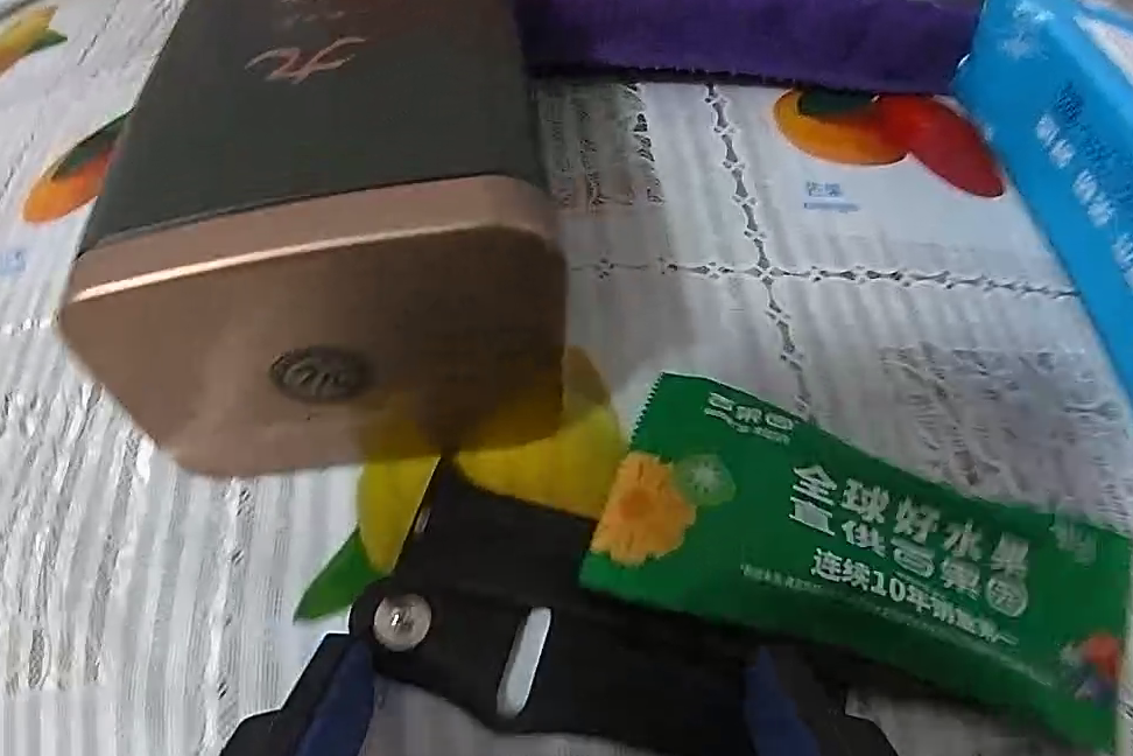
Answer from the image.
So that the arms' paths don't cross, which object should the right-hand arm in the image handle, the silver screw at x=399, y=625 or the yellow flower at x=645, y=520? The yellow flower
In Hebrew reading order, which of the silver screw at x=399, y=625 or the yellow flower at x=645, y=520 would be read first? The yellow flower
